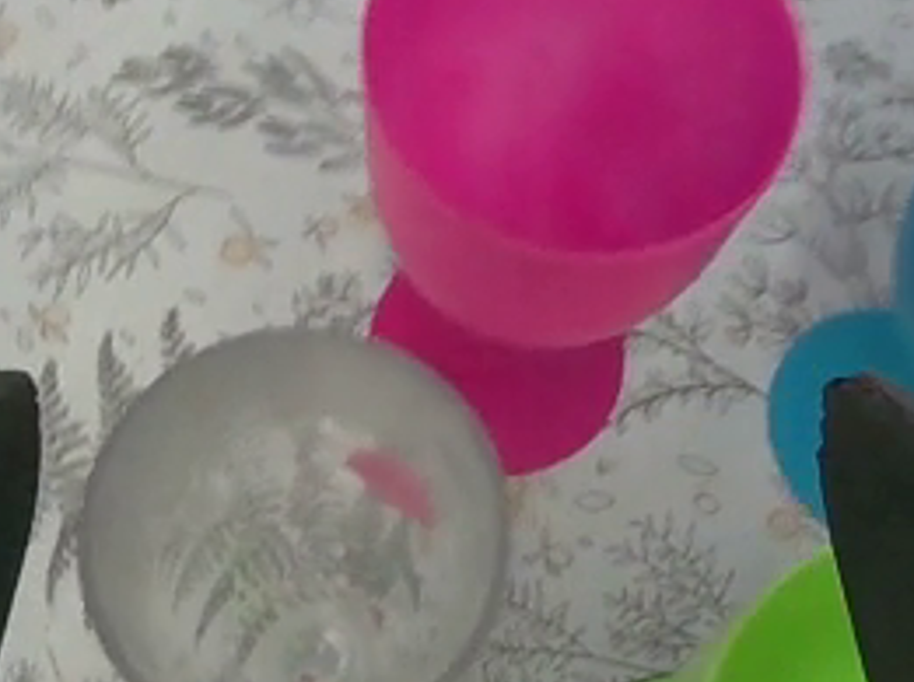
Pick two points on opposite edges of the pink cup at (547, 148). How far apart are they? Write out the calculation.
Actual size ≈ 7.8 cm
Edge pixels: (365, 22), (710, 260)
Size in the image = √((710 − 365)² + (260 − 22)²) = 419 px
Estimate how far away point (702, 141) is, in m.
0.293
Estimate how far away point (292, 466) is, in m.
0.167
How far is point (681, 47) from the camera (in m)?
0.293
